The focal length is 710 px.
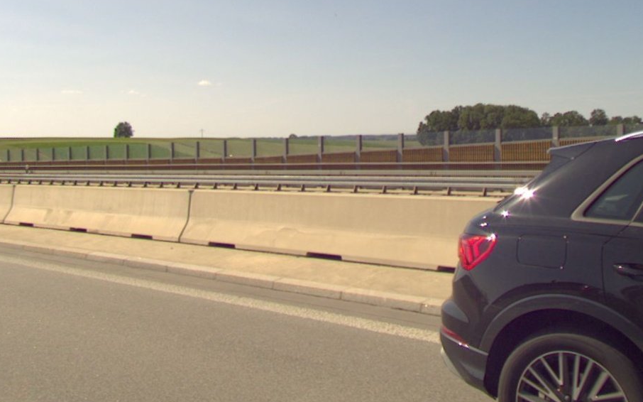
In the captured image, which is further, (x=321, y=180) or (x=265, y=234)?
(x=321, y=180)

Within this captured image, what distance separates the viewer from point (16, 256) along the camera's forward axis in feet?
38.1

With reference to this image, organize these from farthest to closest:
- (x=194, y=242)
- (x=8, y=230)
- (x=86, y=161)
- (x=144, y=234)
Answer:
(x=86, y=161), (x=8, y=230), (x=144, y=234), (x=194, y=242)

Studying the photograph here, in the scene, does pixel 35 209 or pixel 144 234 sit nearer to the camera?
pixel 144 234

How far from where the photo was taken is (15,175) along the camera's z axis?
1722 inches

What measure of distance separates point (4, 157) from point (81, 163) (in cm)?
943

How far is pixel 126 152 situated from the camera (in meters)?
38.0

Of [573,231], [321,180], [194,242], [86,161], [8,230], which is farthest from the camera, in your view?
[86,161]

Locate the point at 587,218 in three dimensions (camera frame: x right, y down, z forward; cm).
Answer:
(146, 9, 389)

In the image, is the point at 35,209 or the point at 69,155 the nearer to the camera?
the point at 35,209

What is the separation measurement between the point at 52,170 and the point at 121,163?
7.35 meters

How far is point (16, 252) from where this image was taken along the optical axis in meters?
12.2

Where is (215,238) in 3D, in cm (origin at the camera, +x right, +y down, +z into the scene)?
(-157, 53, 1055)

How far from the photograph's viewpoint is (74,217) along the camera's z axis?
13.3 metres

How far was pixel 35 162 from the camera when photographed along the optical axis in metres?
44.6

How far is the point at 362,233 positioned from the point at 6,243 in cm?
1067

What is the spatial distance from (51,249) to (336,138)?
8338 millimetres

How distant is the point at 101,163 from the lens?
130 ft

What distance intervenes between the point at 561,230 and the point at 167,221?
854cm

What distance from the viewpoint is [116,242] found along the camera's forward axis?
11531 mm

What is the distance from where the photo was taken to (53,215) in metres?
13.8

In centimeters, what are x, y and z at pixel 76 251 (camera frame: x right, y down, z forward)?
(-386, 77, 1123)

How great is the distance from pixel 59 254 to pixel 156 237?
151cm
